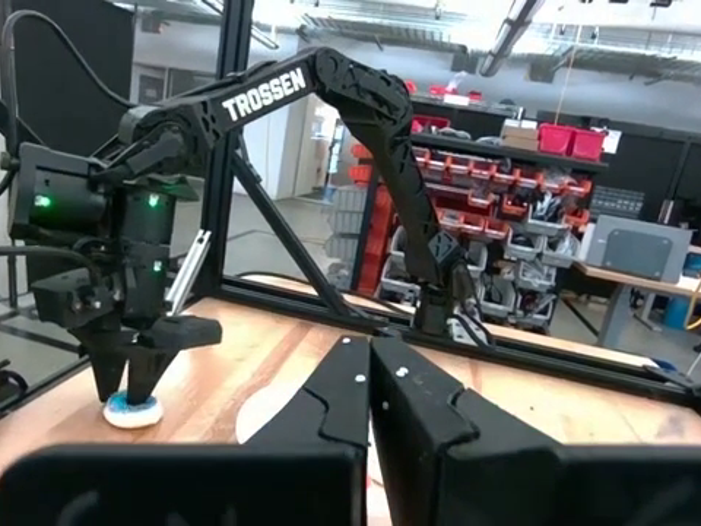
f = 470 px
point 97,183 camera distance: 37 cm
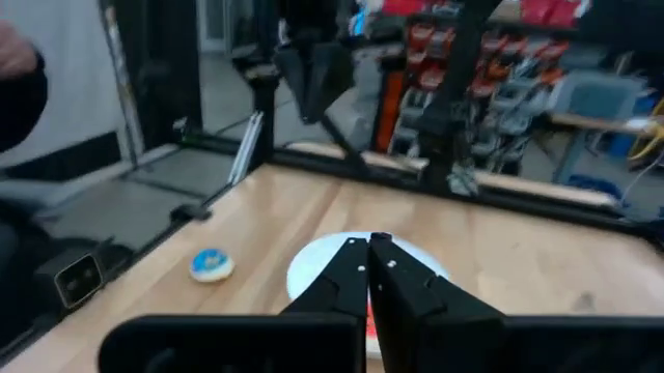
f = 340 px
point 461,104 camera distance: 59 cm
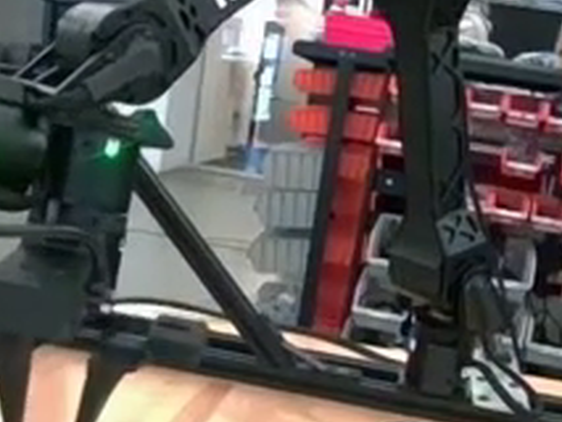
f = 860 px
point 199,109 camera distance: 464 cm
